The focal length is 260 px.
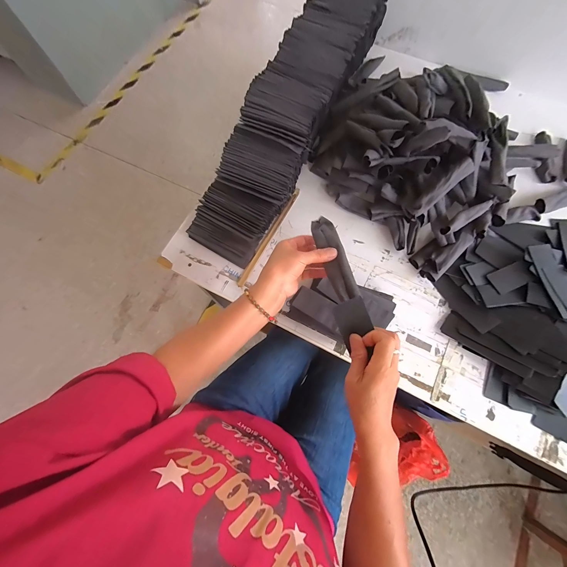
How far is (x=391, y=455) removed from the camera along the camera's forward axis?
1.060ft

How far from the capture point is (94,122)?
1782 mm

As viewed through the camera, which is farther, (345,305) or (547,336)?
(547,336)

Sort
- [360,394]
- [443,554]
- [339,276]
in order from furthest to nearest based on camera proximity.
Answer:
[443,554], [339,276], [360,394]

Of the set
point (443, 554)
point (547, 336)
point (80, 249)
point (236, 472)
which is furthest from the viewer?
point (80, 249)

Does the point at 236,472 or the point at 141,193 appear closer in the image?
the point at 236,472

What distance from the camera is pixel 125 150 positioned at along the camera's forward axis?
175.2cm

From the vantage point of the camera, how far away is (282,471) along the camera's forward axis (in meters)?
0.343

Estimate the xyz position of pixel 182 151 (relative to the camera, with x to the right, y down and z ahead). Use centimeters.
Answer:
(-69.9, -91.2, 181.7)

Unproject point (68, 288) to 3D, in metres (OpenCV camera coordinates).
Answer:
(-1.121, 0.027, 1.373)

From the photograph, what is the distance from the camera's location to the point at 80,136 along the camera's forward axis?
1702 millimetres

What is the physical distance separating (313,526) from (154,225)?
1.608 metres

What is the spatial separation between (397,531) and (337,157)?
0.685m

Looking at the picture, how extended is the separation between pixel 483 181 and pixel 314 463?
66.3 cm

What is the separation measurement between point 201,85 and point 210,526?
2401mm

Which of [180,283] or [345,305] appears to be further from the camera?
[180,283]

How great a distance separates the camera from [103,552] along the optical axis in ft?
0.565

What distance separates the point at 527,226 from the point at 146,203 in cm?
166.3

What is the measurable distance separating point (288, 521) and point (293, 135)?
605 mm

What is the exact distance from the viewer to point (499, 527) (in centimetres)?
104.6

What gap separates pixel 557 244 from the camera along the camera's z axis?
0.553 meters

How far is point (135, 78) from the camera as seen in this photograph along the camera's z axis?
6.251 feet

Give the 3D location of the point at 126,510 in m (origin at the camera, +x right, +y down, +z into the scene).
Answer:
(-0.118, 0.171, 0.199)
